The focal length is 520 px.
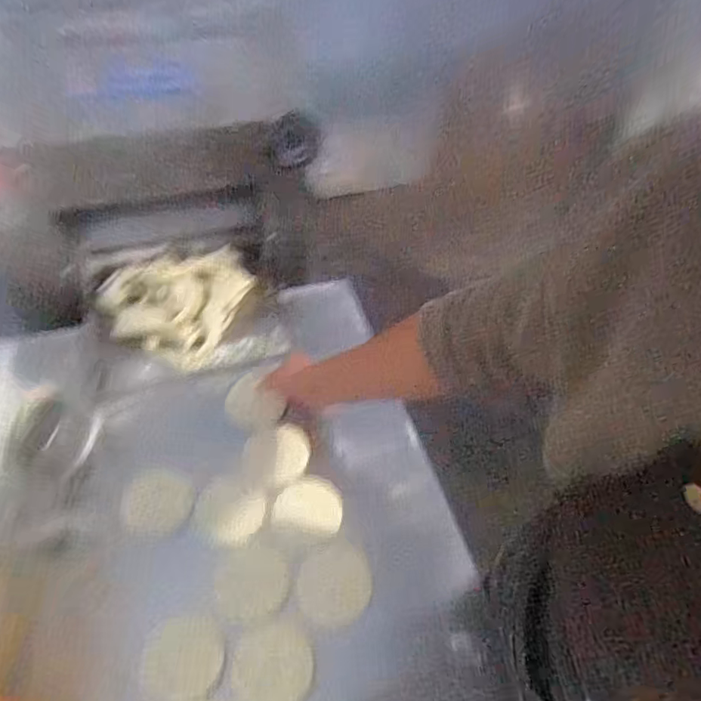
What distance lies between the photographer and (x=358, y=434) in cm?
80.5

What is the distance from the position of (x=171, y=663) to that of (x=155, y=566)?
116mm

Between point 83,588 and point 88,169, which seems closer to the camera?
point 83,588

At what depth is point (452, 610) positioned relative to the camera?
67.6cm

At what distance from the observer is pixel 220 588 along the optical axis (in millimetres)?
679

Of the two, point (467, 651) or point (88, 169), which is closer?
point (467, 651)

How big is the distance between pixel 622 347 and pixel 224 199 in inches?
30.25

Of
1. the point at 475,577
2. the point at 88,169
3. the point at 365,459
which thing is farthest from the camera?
the point at 88,169

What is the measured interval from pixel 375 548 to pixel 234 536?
0.20 m

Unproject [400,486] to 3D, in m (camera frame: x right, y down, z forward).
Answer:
(0.075, 0.203, 0.770)

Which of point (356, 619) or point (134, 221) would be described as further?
point (134, 221)

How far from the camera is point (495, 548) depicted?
0.71 metres

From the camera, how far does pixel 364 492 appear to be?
2.498ft

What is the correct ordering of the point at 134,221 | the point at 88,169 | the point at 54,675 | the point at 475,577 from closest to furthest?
the point at 54,675 < the point at 475,577 < the point at 88,169 < the point at 134,221

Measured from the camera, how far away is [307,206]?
1129mm

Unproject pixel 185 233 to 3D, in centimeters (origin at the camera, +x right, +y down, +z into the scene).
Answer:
(-35.2, -24.9, 110.3)

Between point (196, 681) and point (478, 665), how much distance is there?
34.4 cm

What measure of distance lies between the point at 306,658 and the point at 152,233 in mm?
833

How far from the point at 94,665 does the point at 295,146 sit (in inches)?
31.55

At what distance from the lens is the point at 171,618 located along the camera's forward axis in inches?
25.41

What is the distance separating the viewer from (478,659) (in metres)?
0.64

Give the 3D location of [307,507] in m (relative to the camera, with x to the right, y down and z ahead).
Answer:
(-0.062, 0.226, 0.743)

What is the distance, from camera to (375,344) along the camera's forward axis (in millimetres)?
659
